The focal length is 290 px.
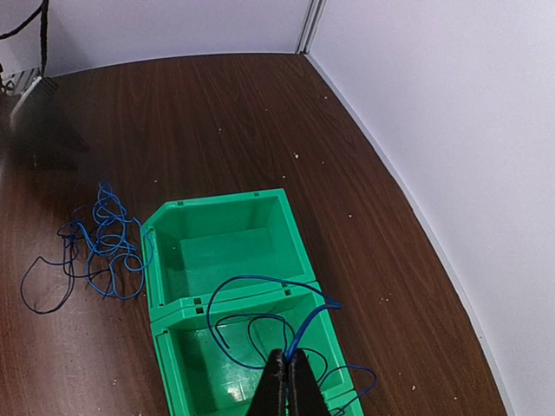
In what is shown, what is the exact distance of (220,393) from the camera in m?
0.278

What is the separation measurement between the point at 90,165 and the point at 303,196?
1.139 ft

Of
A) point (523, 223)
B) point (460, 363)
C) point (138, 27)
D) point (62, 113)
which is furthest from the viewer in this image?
point (138, 27)

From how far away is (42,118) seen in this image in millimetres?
273

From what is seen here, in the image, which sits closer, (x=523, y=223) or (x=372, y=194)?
(x=523, y=223)

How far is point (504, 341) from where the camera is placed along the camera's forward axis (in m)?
0.357

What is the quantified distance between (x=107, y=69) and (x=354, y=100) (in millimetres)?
574

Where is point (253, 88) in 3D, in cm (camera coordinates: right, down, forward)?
(-6.0, -24.9, 59.0)

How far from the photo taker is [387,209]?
487 millimetres

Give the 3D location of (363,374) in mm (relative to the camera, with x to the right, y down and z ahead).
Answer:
(105, 217, 326)

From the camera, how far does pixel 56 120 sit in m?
0.300

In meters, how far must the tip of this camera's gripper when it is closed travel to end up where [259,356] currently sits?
0.252

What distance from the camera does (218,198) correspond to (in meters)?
0.329

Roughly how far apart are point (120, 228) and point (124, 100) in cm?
28.2

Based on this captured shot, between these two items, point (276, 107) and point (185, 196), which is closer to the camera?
point (185, 196)

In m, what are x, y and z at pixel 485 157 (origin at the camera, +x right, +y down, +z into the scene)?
(0.313, -0.075, 0.374)

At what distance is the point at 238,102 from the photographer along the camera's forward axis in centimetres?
55.2

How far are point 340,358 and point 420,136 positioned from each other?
41.1 centimetres

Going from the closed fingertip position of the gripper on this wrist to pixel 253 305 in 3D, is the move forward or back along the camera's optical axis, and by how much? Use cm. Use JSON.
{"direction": "forward", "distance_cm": 17.7}

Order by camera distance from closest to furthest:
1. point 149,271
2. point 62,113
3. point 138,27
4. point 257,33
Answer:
point 149,271
point 62,113
point 138,27
point 257,33

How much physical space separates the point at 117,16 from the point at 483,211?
2.717ft

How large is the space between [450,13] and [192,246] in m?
0.541

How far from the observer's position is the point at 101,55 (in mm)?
560

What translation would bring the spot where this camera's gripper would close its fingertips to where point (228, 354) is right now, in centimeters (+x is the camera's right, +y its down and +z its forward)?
(-6.3, 11.6, 21.3)

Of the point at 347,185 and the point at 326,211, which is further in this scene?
the point at 347,185

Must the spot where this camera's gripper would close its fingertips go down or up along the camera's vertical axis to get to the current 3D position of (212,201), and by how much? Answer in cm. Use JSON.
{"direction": "up", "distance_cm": 6.0}

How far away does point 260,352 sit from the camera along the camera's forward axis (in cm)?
31.5
